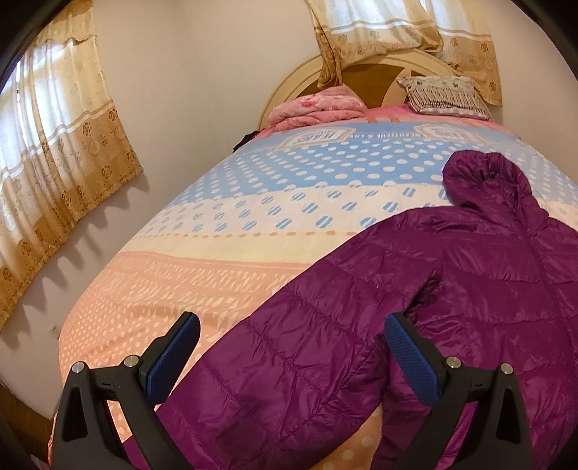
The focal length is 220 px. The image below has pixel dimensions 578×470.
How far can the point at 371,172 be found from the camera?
45.4cm

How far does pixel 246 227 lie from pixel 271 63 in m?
1.668

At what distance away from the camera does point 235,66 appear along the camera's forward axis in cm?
137.4

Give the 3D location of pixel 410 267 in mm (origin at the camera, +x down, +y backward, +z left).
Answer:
(18, -195, -117)

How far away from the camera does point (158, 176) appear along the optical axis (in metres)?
1.370

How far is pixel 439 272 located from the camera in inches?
7.23

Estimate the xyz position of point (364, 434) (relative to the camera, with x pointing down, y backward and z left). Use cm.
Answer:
(14.5, -12.2, -5.8)

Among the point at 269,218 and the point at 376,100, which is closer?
the point at 269,218

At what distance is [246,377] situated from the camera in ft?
0.550

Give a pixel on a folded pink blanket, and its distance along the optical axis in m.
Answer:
(318, 109), 1.053 m

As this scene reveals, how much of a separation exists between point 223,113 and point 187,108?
1.184ft

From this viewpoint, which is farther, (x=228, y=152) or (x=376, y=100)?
(x=228, y=152)

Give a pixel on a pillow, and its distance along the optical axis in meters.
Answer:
(441, 94), 0.878 meters

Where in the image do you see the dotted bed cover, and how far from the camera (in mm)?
(253, 203), 480 mm

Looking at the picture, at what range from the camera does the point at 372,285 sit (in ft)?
0.644

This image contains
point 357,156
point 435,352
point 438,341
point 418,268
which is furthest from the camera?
point 357,156

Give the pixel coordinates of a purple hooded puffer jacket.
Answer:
(488, 275)

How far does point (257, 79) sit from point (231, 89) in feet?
0.907

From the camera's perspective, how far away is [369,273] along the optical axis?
0.684 ft

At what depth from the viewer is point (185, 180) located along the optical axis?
1.619 meters

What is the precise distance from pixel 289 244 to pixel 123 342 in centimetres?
31.1
